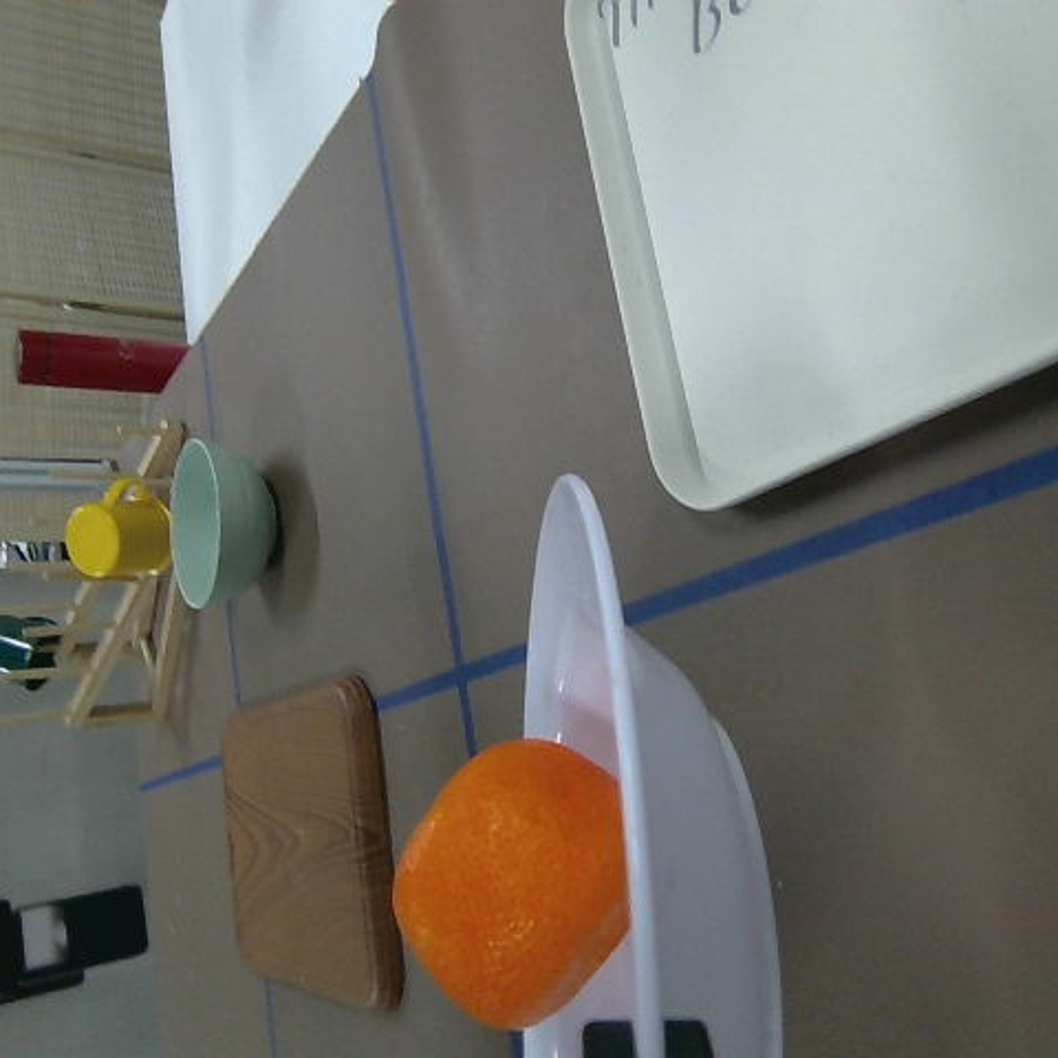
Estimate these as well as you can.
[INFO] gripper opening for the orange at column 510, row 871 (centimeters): 5
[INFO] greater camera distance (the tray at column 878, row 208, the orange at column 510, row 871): tray
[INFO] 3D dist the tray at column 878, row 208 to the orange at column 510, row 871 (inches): 10
